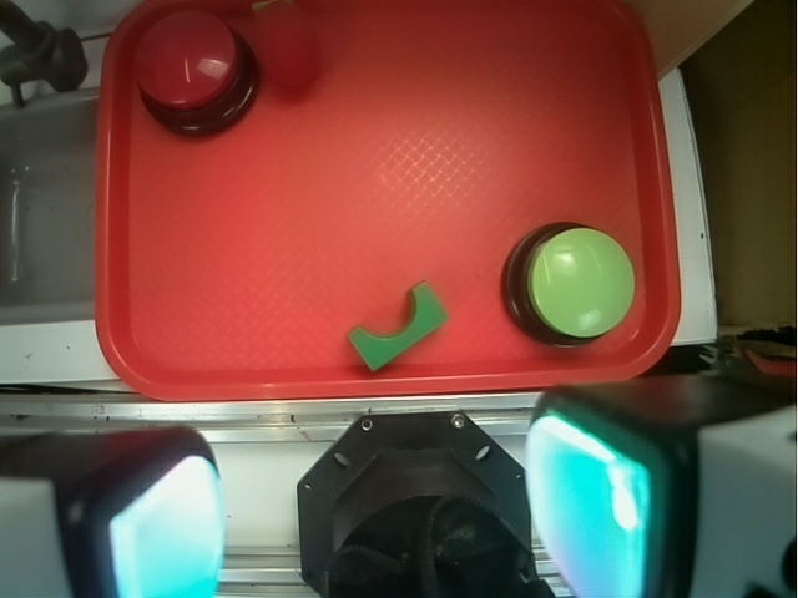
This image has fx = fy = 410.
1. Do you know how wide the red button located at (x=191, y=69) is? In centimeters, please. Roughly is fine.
That'd be about 9 cm.
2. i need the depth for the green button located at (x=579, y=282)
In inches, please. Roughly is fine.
I'd say 10 in.
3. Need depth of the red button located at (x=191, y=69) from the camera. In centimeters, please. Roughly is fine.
I'd say 26 cm.
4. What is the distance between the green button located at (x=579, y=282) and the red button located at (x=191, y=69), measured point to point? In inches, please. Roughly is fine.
approx 11 in
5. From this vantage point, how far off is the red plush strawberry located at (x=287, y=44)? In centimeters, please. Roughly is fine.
It's about 27 cm away.
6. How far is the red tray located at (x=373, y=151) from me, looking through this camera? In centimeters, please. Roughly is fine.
About 30 cm.
